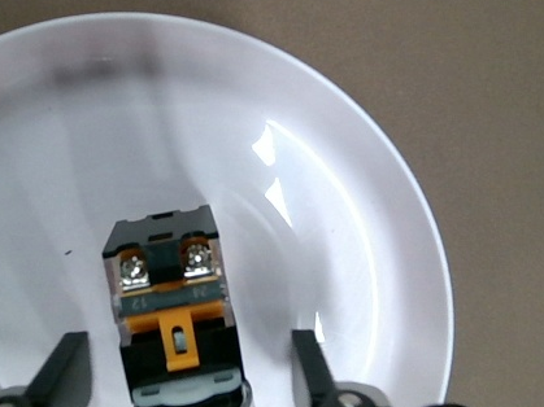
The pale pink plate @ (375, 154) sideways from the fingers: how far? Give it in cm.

right 5.5

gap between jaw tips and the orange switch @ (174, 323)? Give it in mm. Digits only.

45

